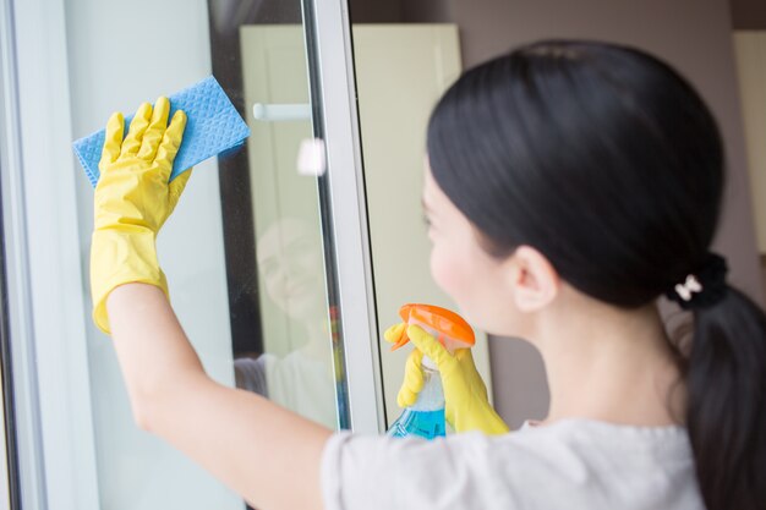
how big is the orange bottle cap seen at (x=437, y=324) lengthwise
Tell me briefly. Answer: Roughly 0.10 metres.
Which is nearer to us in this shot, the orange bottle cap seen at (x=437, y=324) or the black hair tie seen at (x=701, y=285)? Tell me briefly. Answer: The black hair tie is closest.
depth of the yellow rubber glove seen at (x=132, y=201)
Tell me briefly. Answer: Maybe 1.22 metres.
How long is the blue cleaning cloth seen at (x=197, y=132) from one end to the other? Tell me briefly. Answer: 0.18 metres or so.
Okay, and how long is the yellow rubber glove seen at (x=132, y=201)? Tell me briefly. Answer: around 0.25 metres
